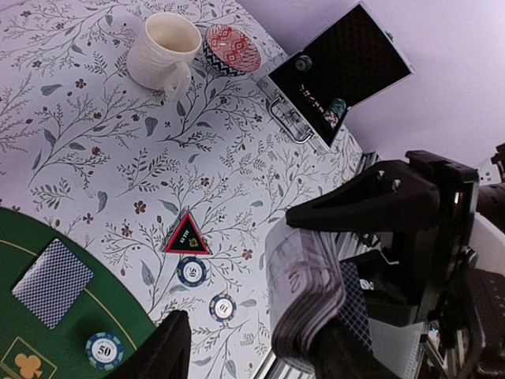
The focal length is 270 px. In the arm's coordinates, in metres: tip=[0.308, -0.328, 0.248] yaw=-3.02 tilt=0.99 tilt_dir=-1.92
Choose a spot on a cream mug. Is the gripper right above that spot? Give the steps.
Cream mug: at (176, 43)
Where the gripper would land: (251, 322)
Offset right in the image ~ -0.012 m
Offset up in the image ~ 0.366 m
Image right, in the arm's axes = (cos(yaw), sin(yaw)) = (cos(-3.02), sin(-3.02)) = (-0.993, -0.121)
Image up, in the arm's axes = (-sin(yaw), cos(yaw)) = (0.121, -0.993)
Move = offset right * image right + offset up * image up = -0.012 * (-0.993, -0.121) + 0.366 * (0.121, -0.993) = (0.056, -0.362) m
New position = tip + move = (0.308, -0.328) + (0.056, -0.362) = (0.364, -0.690) m
Length of the move = sqrt(0.056**2 + (-0.362)**2) = 0.366 m
Lined up (within 0.02 m)? 0.366 >= 0.02, so no
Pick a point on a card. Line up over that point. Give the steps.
Card: at (50, 287)
Where the gripper would land: (251, 322)
Offset right in the image ~ -0.101 m
Offset up in the image ~ -0.005 m (measured parallel to the ground, though from here the point appears above the landing spot)
Image right, in the arm's axes = (cos(yaw), sin(yaw)) = (cos(-3.02), sin(-3.02)) = (-0.993, -0.121)
Image up, in the arm's axes = (-sin(yaw), cos(yaw)) = (0.121, -0.993)
Move = offset right * image right + offset up * image up = -0.101 * (-0.993, -0.121) + (-0.005) * (0.121, -0.993) = (0.100, 0.017) m
New position = tip + move = (0.308, -0.328) + (0.100, 0.017) = (0.408, -0.311) m
Length of the move = sqrt(0.100**2 + 0.017**2) = 0.101 m
Already lined up (within 0.02 m)? 0.101 >= 0.02, so no
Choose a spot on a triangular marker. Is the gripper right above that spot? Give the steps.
Triangular marker: at (186, 241)
Where the gripper would land: (251, 322)
Offset right in the image ~ 0.063 m (measured parallel to the ground, though from here the point appears left of the landing spot)
Offset up in the image ~ 0.077 m
Image right, in the arm's axes = (cos(yaw), sin(yaw)) = (cos(-3.02), sin(-3.02)) = (-0.993, -0.121)
Image up, in the arm's axes = (-sin(yaw), cos(yaw)) = (0.121, -0.993)
Move = offset right * image right + offset up * image up = 0.063 * (-0.993, -0.121) + 0.077 * (0.121, -0.993) = (-0.053, -0.084) m
New position = tip + move = (0.308, -0.328) + (-0.053, -0.084) = (0.255, -0.412) m
Length of the move = sqrt((-0.053)**2 + (-0.084)**2) = 0.099 m
Lined up (within 0.02 m)? 0.099 >= 0.02, so no
